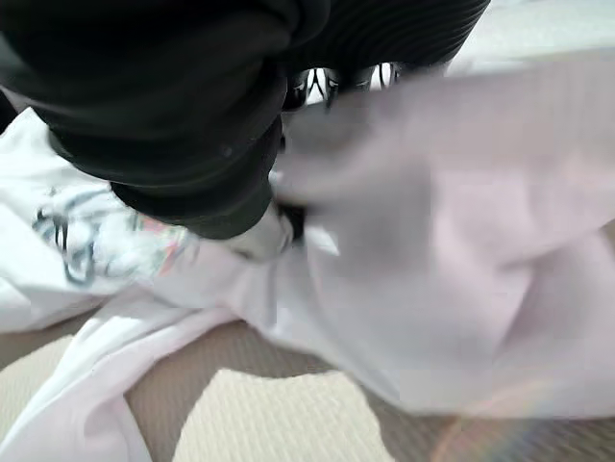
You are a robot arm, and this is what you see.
The camera sees the point at [560, 412] at a depth of 10.2 centimetres.
As far as I can tell, the point at [211, 89] is 6.3 centimetres from the camera.
Looking through the camera, the point at [564, 410] is about 10.2 centimetres away.
The point at [275, 39] is at a depth of 6.0 centimetres.
Out of the point at [608, 405] and the point at [110, 72], the one further from the camera is the point at [608, 405].
The point at [113, 132] appears at a camera distance of 7.2 centimetres.
